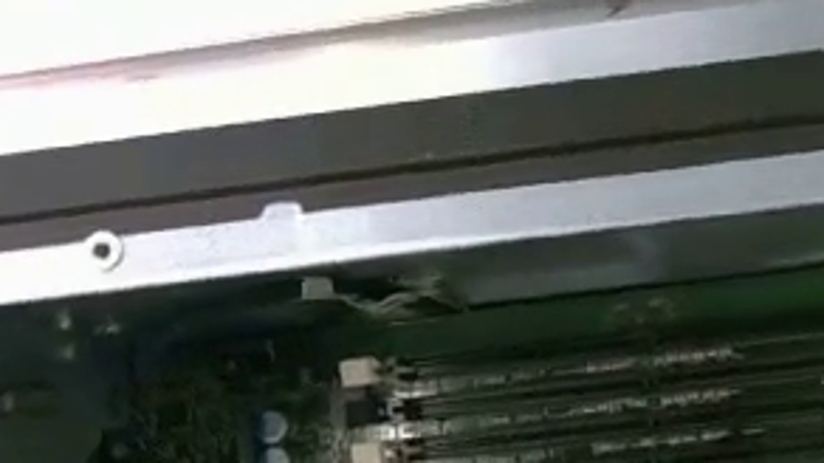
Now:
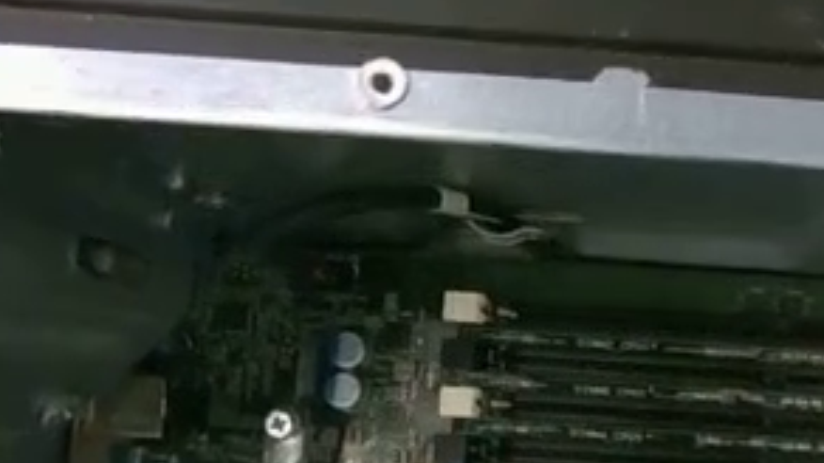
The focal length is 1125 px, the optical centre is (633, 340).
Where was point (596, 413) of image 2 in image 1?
[500, 442]
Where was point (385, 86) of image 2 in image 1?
[104, 253]
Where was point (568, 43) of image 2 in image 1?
[234, 192]
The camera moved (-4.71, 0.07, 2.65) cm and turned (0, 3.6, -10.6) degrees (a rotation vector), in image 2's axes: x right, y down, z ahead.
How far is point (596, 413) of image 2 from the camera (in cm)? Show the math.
Same point in image 1: (500, 442)
Lens distortion: small
Without the rotation = (500, 442) rotated by (0, -3.6, 10.6) degrees = (411, 410)
Disparity in x = 411 − 596 = -185 px
Pixels from centre = 411 − 633 = -222 px
Depth = (focal length × move right − pixels from centre × move ahead) / disparity = (1125 × (-4.71) − (-222) × 2.65) / (-185) = (-5298.75 − (-588.3)) / (-185) = -4710.45 / (-185) = 25.5 cm
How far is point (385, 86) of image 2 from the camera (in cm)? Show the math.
Same point in image 1: (104, 253)
Lens distortion: small
Without the rotation = (104, 253) rotated by (0, -3.6, 10.6) degrees = (42, 145)
Disparity in x = 42 − 385 = -343 px
Pixels from centre = 42 − 633 = -591 px
Depth = (focal length × move right − pixels from centre × move ahead) / disparity = (1125 × (-4.71) − (-591) × 2.65) / (-343) = (-5298.75 − (-1566.15)) / (-343) = -3732.6 / (-343) = 10.9 cm
